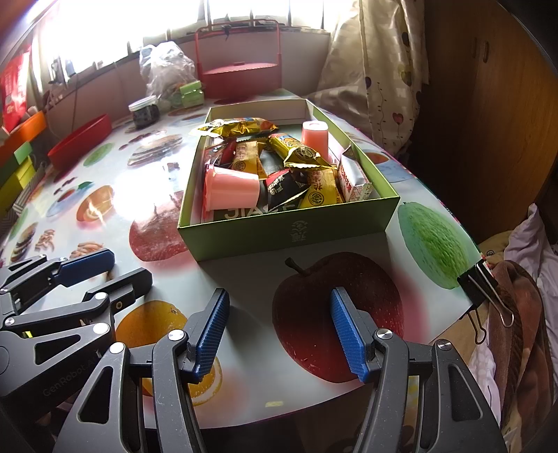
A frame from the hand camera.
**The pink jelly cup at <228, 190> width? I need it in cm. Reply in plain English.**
Width-wise, the pink jelly cup at <228, 190> comes in at 4.1cm.

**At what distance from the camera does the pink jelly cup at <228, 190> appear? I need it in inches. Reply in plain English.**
Relative to the camera, the pink jelly cup at <228, 190> sits at a depth of 5.9in.

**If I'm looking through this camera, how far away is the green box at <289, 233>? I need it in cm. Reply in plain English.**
From the lens, the green box at <289, 233> is about 13.9cm away.

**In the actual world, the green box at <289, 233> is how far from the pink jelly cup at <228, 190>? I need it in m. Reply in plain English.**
From the green box at <289, 233> to the pink jelly cup at <228, 190> it is 0.055m.

